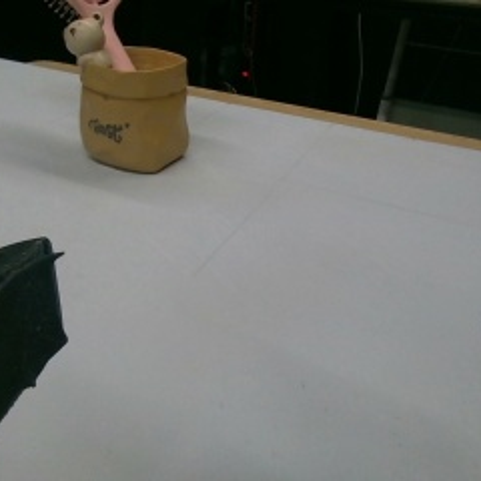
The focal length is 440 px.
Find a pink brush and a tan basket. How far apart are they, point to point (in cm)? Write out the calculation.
Pink brush: pixel (113, 47), depth ~ 31.5 cm
Tan basket: pixel (135, 129), depth ~ 31.0 cm
Offset across the image ~ 6.4 cm
Depth offset = 31.5 - 31.0 = 0.5 cm
Total distance = sqrt(offset across the image**2 + depth offset**2) = sqrt(6.4**2 + 0.5**2) = 6.4 cm
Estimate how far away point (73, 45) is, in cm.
29.5
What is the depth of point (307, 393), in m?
0.175
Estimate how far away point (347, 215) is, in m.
0.293
